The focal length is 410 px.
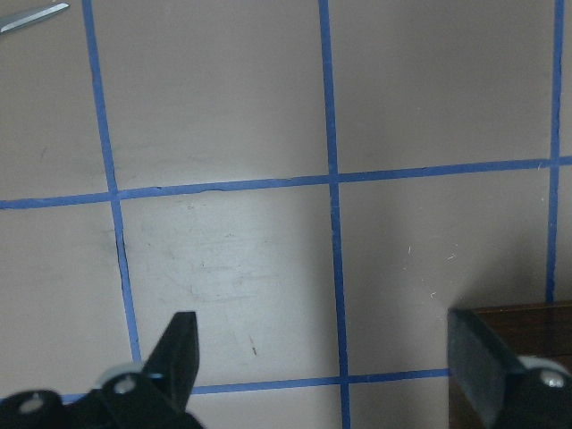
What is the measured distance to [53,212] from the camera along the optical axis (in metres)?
0.462

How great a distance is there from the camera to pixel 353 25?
17.38 inches

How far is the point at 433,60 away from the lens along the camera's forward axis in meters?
0.445

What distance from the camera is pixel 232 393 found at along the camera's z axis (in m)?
0.477

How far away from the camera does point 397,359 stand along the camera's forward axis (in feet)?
1.550

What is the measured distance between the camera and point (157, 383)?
0.102 m

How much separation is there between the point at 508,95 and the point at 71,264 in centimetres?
52.0

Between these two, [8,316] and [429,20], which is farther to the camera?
[8,316]

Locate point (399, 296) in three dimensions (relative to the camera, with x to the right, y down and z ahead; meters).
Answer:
(0.124, 0.093, 0.466)

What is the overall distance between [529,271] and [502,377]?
0.421m

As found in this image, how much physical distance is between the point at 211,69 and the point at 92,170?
17.2cm

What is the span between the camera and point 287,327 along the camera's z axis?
470mm

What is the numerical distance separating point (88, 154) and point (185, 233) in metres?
0.137

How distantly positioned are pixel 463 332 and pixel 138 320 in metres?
0.420

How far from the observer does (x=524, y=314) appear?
461 mm

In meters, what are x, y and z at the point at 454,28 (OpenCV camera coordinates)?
(0.176, -0.199, 0.442)

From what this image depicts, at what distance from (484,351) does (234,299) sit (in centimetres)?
37.8

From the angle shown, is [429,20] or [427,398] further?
[427,398]

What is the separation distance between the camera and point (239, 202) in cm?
45.8

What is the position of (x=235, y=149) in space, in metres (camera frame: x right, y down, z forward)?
(-0.060, -0.070, 0.453)
